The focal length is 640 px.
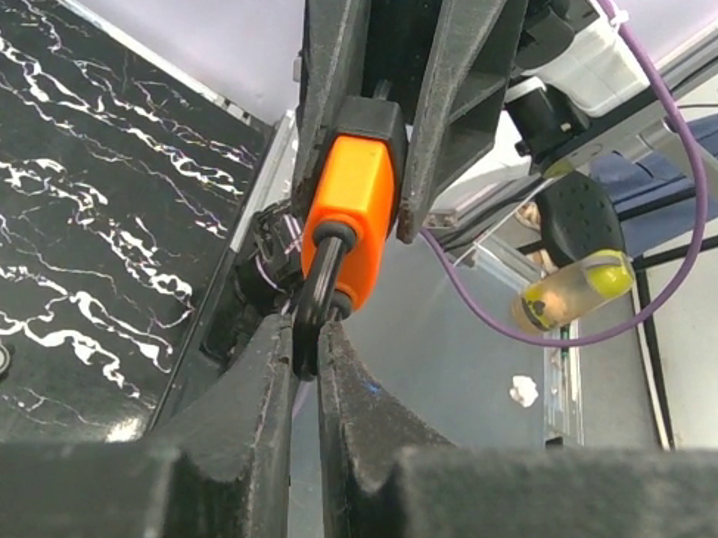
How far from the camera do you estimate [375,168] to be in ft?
0.534

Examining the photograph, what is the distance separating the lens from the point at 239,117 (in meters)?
0.815

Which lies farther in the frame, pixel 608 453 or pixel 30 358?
pixel 30 358

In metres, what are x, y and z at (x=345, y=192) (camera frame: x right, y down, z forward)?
(-0.004, -0.019, 0.155)

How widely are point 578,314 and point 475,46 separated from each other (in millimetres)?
816

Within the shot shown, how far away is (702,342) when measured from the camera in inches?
103.60

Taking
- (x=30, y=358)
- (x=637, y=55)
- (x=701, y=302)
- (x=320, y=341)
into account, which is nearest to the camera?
(x=320, y=341)

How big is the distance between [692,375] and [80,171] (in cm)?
259.8

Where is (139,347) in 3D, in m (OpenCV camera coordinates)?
(-0.206, 0.073, 0.585)

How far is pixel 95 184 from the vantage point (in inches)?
25.00

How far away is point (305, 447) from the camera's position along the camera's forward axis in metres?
0.648

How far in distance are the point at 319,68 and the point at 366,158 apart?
0.037 m

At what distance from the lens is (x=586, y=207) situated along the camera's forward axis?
1657 millimetres

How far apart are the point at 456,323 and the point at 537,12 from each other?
606mm

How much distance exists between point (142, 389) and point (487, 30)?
487 millimetres

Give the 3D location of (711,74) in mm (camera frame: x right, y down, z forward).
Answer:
(370, -206, 690)

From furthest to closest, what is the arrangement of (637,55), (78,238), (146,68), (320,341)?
1. (146,68)
2. (78,238)
3. (637,55)
4. (320,341)

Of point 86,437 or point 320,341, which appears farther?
point 86,437

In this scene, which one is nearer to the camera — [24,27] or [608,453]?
[608,453]

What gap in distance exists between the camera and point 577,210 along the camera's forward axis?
63.99 inches

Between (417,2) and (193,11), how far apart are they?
2.074ft

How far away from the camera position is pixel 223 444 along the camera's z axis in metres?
0.076

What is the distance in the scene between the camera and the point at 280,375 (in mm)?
105
